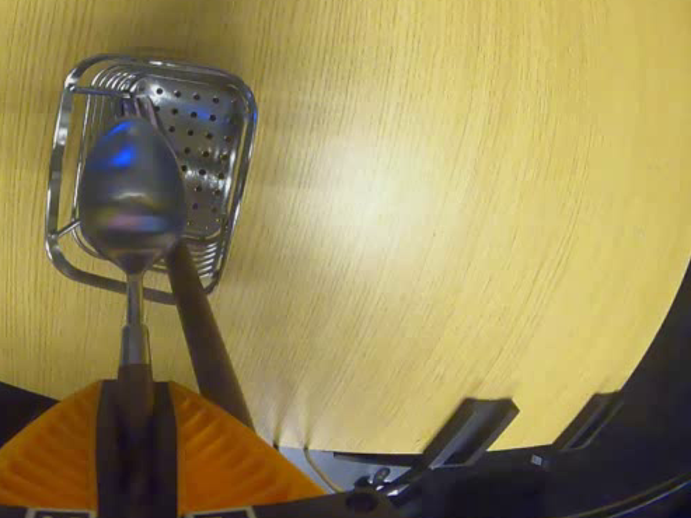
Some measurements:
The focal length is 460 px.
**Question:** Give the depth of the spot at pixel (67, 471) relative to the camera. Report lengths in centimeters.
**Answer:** 7.7 centimeters

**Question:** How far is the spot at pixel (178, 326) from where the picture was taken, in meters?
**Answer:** 0.292 meters

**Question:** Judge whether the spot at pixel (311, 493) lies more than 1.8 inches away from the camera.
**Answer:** yes

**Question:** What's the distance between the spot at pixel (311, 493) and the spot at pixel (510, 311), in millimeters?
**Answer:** 276 millimeters

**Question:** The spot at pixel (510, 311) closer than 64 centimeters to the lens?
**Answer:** yes

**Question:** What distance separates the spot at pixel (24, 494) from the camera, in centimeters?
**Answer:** 6.5 centimeters

